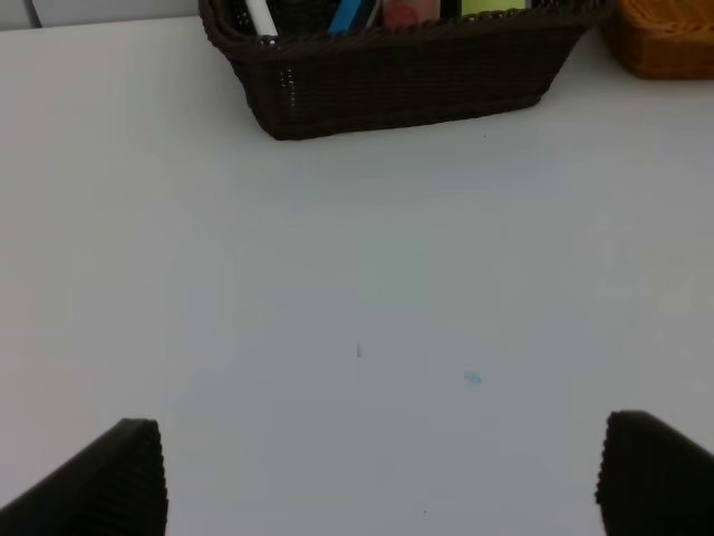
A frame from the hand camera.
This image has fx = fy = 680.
Of the point at (x=172, y=182) and the point at (x=707, y=396), the more distant from the viewpoint is the point at (x=172, y=182).
The distance between the camera and the point at (x=522, y=346) comes out to 0.465 metres.
Of the point at (x=625, y=243) and the point at (x=657, y=399), the more remote from the camera is the point at (x=625, y=243).
Straight-line distance, the point at (x=172, y=182) to the point at (x=707, y=396): 0.424 metres.
